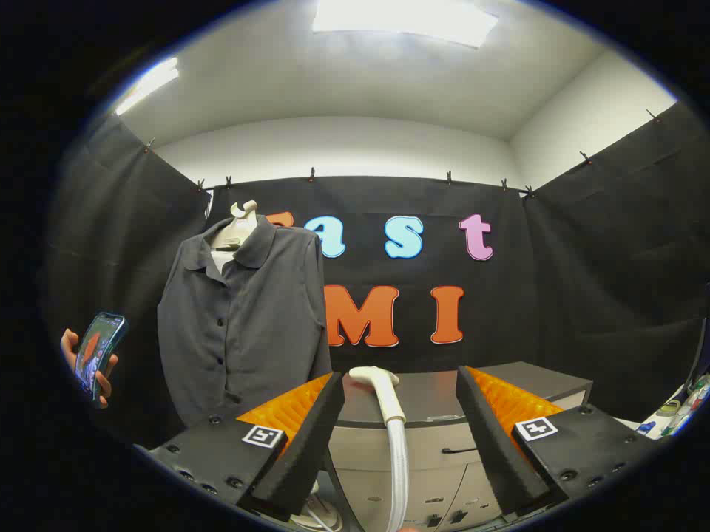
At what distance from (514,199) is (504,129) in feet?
5.036

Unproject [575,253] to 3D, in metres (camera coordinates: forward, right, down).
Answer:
(0.874, 1.135, -0.097)

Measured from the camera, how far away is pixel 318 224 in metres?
1.259

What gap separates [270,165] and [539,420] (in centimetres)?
228.7

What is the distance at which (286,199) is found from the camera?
4.402 ft

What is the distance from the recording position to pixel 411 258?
118.0 cm

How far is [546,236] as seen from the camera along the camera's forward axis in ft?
3.620

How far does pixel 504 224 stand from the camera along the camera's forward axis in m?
1.232

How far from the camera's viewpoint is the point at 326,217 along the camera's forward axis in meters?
1.272

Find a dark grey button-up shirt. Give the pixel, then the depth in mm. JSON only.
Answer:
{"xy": [242, 324], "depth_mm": 461}

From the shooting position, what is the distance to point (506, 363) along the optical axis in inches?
39.84

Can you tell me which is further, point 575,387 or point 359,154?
point 359,154

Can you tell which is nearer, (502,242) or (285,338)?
(285,338)

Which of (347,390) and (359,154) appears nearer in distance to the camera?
(347,390)

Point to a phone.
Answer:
(97, 353)

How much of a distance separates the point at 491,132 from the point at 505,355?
267.0 cm

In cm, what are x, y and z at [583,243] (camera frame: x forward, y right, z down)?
(82.0, 114.2, -15.5)

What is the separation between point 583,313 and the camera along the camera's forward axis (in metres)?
0.769

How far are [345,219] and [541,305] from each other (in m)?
1.259
